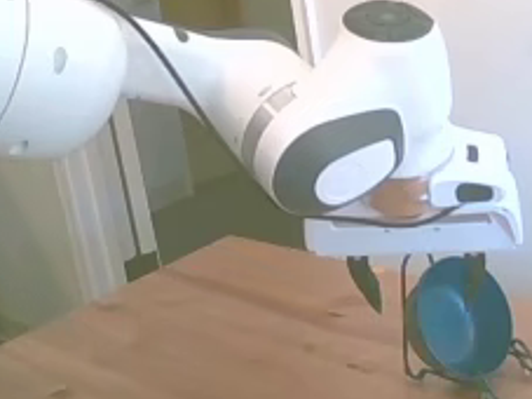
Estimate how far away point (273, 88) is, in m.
0.694
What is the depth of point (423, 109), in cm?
70.6
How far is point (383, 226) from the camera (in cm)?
82.2
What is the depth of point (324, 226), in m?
0.827
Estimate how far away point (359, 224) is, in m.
0.826
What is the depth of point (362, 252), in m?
0.847
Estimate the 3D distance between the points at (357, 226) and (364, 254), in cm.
4.6
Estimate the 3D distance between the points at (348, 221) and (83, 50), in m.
0.361
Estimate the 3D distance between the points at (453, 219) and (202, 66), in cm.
26.0
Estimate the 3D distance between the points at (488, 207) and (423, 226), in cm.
6.6
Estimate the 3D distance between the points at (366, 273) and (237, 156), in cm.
22.6
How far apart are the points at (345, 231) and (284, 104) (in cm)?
19.2
